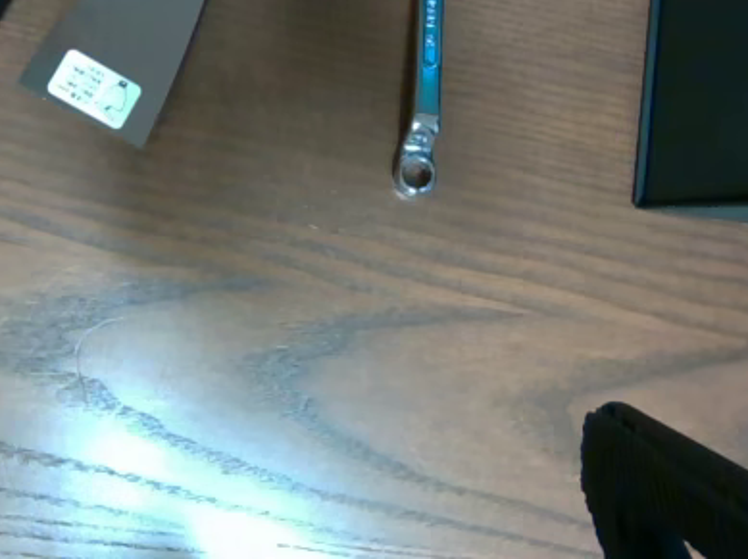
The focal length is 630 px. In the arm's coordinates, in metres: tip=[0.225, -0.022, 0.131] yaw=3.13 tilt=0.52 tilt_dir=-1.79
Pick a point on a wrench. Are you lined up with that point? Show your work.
Wrench: pixel (416, 177)
Spot straight below the gripper: (233, 323)
Gap right in the image ≈ 0.070 m
Gap up in the image ≈ 0.057 m
Image right, in the arm's axes = (cos(yaw), sin(yaw)) = (cos(3.13), sin(3.13)) = (-1.000, 0.012)
Image up, in the arm's axes = (-sin(yaw), cos(yaw)) = (-0.012, -1.000)
Move = gap right * image right + gap up * image up = 0.070 * (-1.000, 0.012) + 0.057 * (-0.012, -1.000) = (-0.071, -0.056) m
Goal = tip + move = (0.225, -0.022) + (-0.071, -0.056) = (0.154, -0.078) m
Distance to move = sqrt((-0.071)^2 + (-0.056)^2) = 0.090 m
Lined up (within 0.02 m)? 0.090 >= 0.02, so no
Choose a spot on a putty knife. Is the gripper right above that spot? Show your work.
Putty knife: pixel (108, 60)
Spot straight below the gripper: (233, 323)
Gap right in the image ≈ -0.047 m
Gap up in the image ≈ 0.096 m
Image right, in the arm's axes = (cos(yaw), sin(yaw)) = (cos(3.13), sin(3.13)) = (-1.000, 0.012)
Image up, in the arm's axes = (-sin(yaw), cos(yaw)) = (-0.012, -1.000)
Move = gap right * image right + gap up * image up = -0.047 * (-1.000, 0.012) + 0.096 * (-0.012, -1.000) = (0.046, -0.097) m
Goal = tip + move = (0.225, -0.022) + (0.046, -0.097) = (0.271, -0.119) m
Distance to move = sqrt(0.046^2 + (-0.097)^2) = 0.107 m
Lined up (within 0.02 m)? 0.107 >= 0.02, so no
